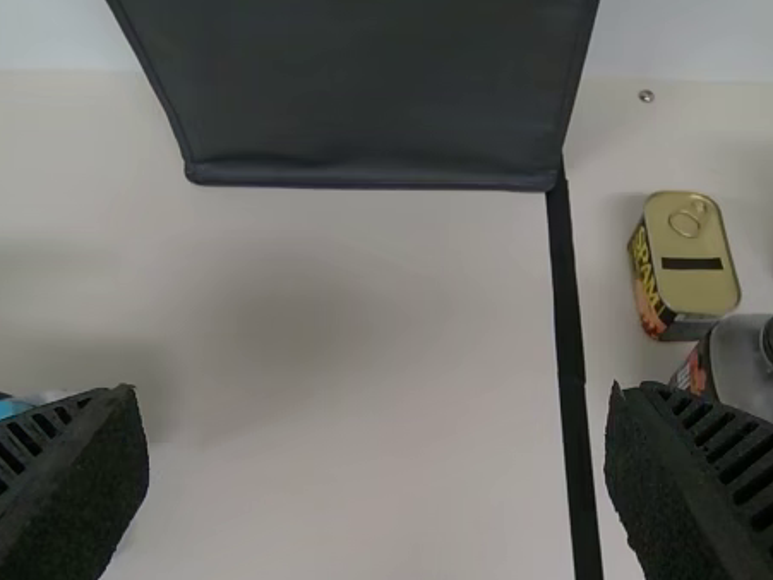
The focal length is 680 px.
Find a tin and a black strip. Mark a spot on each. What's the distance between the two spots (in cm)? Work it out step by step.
Tin: pixel (681, 256), depth ≈ 47.2 cm
Black strip: pixel (563, 253), depth ≈ 52.7 cm
Difference across the image ≈ 7.3 cm
Depth difference = 52.7 - 47.2 = 5.5 cm
Distance = √(difference across the image² + depth difference²) = √(7.3² + 5.5²) = 9.1 cm
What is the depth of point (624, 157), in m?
0.57
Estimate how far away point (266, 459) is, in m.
0.45
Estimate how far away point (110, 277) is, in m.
0.51
